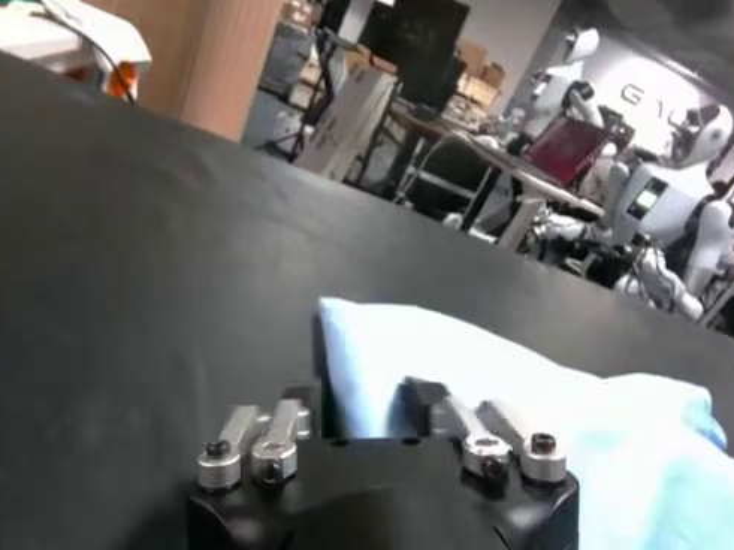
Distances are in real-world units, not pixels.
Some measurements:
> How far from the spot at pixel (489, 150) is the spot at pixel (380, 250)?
Roughly 154.5cm
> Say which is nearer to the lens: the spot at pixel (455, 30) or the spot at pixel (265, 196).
The spot at pixel (265, 196)
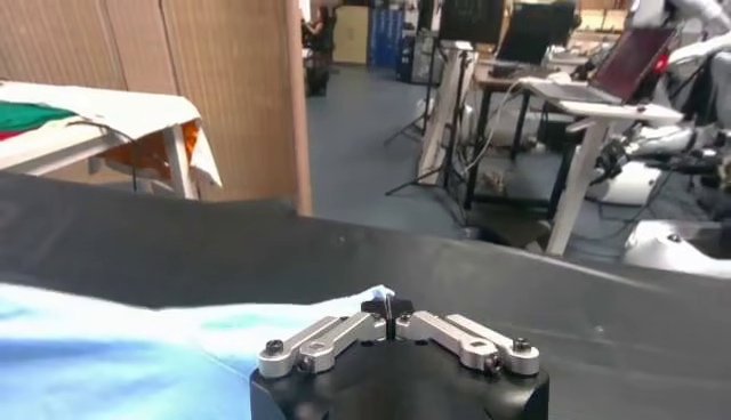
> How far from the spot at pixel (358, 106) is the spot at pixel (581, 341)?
Roughly 428.6cm
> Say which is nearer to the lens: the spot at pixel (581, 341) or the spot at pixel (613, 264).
The spot at pixel (581, 341)
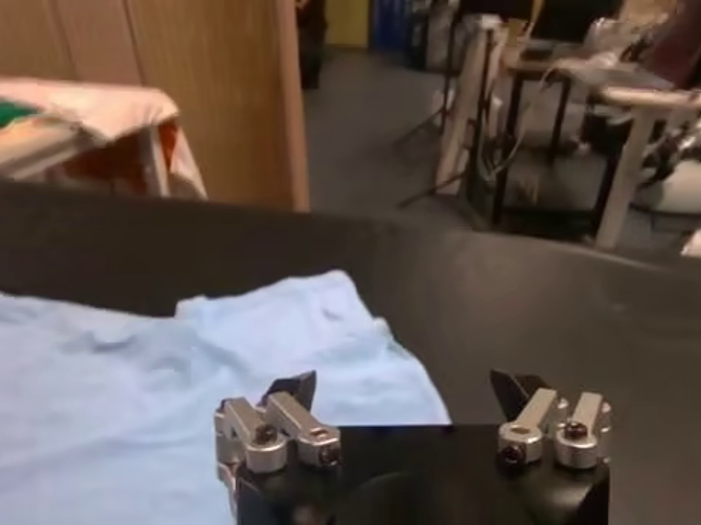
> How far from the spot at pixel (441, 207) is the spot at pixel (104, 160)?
Roughly 164.4cm
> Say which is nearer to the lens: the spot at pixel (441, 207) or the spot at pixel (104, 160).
The spot at pixel (104, 160)
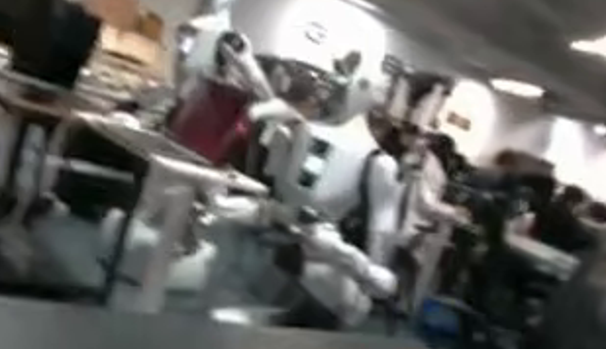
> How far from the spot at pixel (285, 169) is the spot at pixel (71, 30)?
Roughly 188.7cm
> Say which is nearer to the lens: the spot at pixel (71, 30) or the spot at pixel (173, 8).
The spot at pixel (71, 30)
